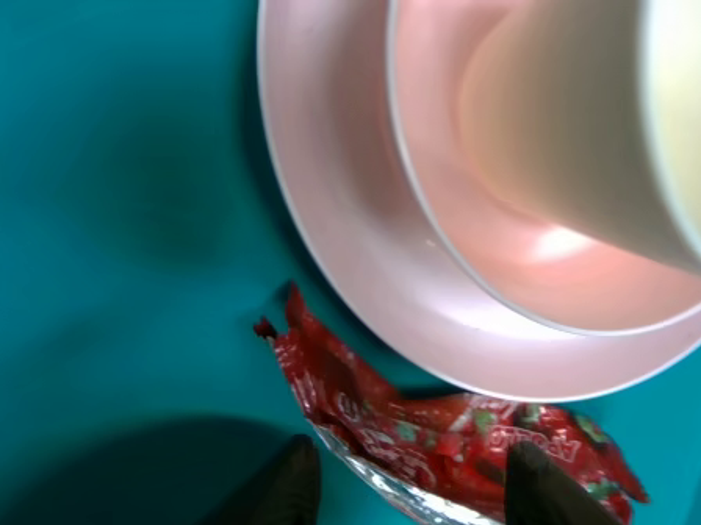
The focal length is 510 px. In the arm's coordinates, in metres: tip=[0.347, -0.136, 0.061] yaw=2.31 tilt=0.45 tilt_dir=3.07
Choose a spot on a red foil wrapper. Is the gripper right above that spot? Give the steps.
Red foil wrapper: at (421, 446)
Going straight down, the gripper lands at: (360, 391)
Error right in the image ≈ 0.016 m
Error up in the image ≈ -0.018 m
Image right, in the arm's axes = (cos(yaw), sin(yaw)) = (cos(2.31), sin(2.31)) = (-0.674, 0.739)
Image up, in the arm's axes = (-sin(yaw), cos(yaw)) = (-0.739, -0.674)
Move = error right × image right + error up × image up = 0.016 × (-0.674, 0.739) + (-0.018) × (-0.739, -0.674) = (0.003, 0.024) m
New position = tip + move = (0.347, -0.136) + (0.003, 0.024) = (0.350, -0.112) m
Length of the move = √(0.003² + 0.024²) = 0.024 m
Lined up (within 0.02 m)? 0.024 ≥ 0.02, so no
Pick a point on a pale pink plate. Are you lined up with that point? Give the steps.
Pale pink plate: at (509, 358)
Going straight down, the gripper lands at: (360, 391)
Error right in the image ≈ 0.050 m
Error up in the image ≈ 0.001 m
Image right, in the arm's axes = (cos(yaw), sin(yaw)) = (cos(2.31), sin(2.31)) = (-0.674, 0.739)
Image up, in the arm's axes = (-sin(yaw), cos(yaw)) = (-0.739, -0.674)
Move = error right × image right + error up × image up = 0.050 × (-0.674, 0.739) + 0.001 × (-0.739, -0.674) = (-0.034, 0.036) m
New position = tip + move = (0.347, -0.136) + (-0.034, 0.036) = (0.313, -0.100) m
Length of the move = √((-0.034)² + 0.036²) = 0.050 m
Lined up (within 0.02 m)? 0.050 ≥ 0.02, so no
